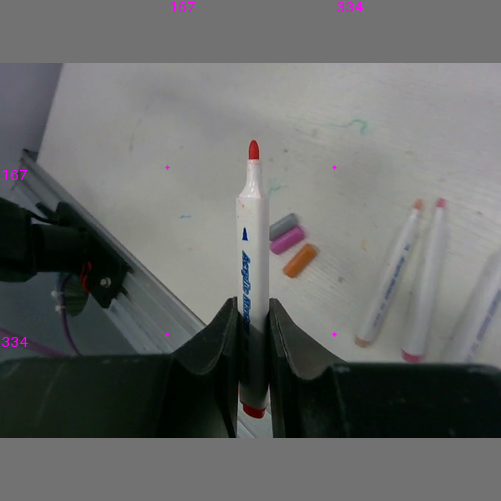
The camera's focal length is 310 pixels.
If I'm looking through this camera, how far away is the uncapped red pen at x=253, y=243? 113 mm
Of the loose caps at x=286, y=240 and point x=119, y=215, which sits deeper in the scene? point x=119, y=215
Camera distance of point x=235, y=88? 308 mm
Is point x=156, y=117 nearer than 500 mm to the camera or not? yep
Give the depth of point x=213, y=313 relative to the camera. 312 mm
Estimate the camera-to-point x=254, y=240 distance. 112 mm
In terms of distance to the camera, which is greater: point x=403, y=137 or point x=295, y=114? point x=295, y=114
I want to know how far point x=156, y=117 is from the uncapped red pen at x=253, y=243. 331 mm
